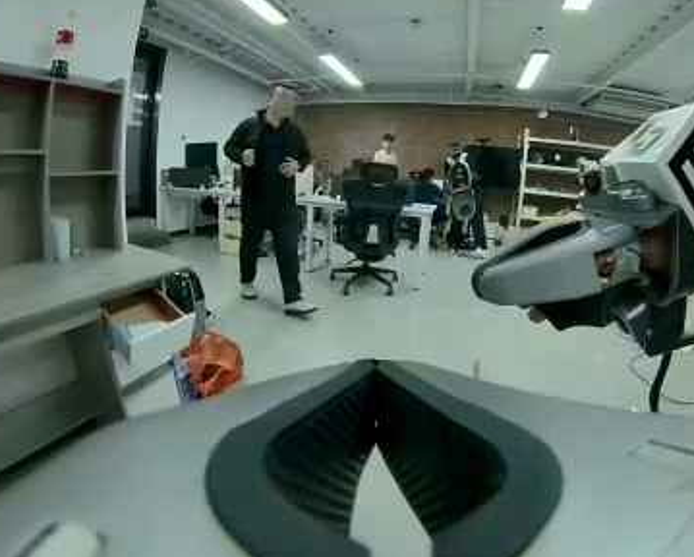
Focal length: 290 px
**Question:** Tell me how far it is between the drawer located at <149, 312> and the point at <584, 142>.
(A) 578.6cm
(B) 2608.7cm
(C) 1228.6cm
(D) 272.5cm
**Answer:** A

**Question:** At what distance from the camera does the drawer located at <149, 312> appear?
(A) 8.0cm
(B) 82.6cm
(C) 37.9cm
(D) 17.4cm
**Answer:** B

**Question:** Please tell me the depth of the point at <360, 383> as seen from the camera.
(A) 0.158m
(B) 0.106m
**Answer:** B

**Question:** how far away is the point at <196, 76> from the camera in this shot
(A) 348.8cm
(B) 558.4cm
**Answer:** A

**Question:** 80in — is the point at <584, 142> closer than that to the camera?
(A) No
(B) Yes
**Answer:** A

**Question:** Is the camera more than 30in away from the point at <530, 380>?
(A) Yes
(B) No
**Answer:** A

